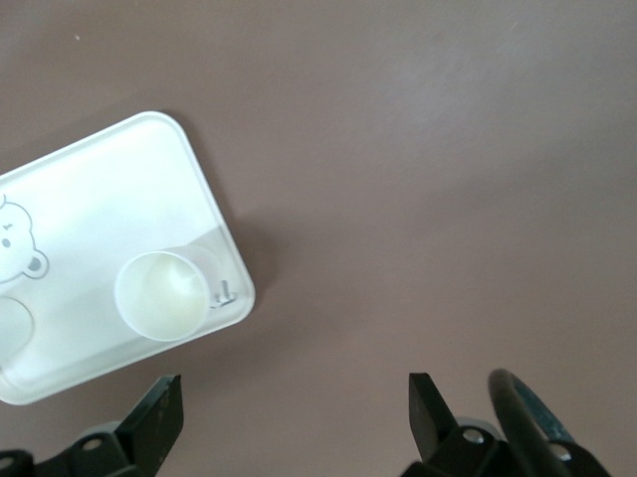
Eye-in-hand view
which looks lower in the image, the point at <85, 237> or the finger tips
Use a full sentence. In the image, the finger tips appear lower than the point at <85, 237>.
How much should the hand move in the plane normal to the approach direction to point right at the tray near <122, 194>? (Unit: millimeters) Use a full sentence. The sideways and vertical offset from the gripper's axis to the tray near <122, 194> is 180 mm to the left and 80 mm up.
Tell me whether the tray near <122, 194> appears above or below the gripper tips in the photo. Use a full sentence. In the photo, the tray near <122, 194> is above the gripper tips.
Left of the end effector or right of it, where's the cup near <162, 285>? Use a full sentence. Relative to the end effector, the cup near <162, 285> falls on the left.
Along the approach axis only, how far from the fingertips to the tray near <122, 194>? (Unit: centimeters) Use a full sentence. The remaining forward travel before the fingers are even with the tray near <122, 194> is 22.3 cm.
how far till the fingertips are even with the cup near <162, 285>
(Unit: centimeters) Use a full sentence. The along-axis distance from the fingertips to the cup near <162, 285> works out to 22.9 cm.
